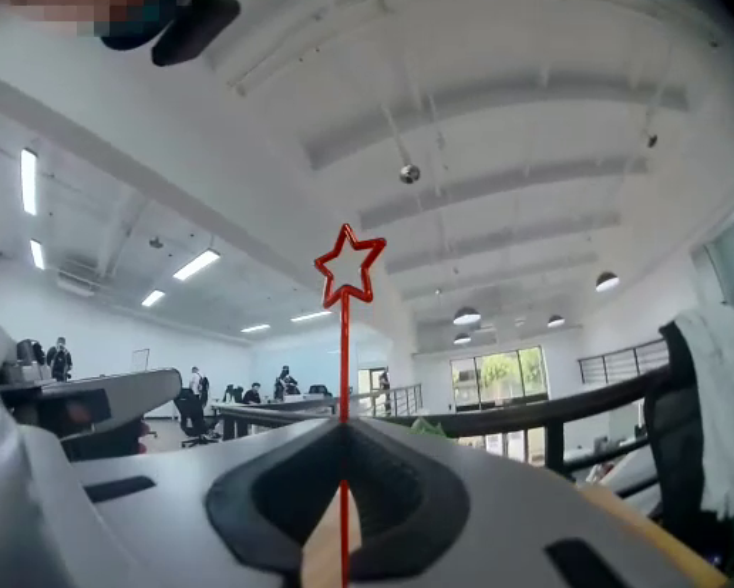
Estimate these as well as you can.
[request] How far would I have to move to get from point <514, 231> to the star stick at <349, 265> in a straight line? Answer in m. A rough figure will do. Number only.
[reply] 3.5
[request] The star stick at <349, 265> closer than point <514, 231>?
[reply] yep
[request] how far is point <424, 126> from point <243, 426> in real life
Answer in m. A rough figure will do. Number only.
[reply] 3.0
[request] What's the distance to point <424, 126> from the camera position? Answer in m. A rough figure will do. Number only.
[reply] 2.0
[request] For this image, determine the depth of point <161, 439>. Answer in m. A rough figure will do. Number only.
[reply] 2.3
[request] Work out how far point <350, 172> is from the camera's viewpoint. Answer in m. A rough figure will do. Number only.
[reply] 2.6
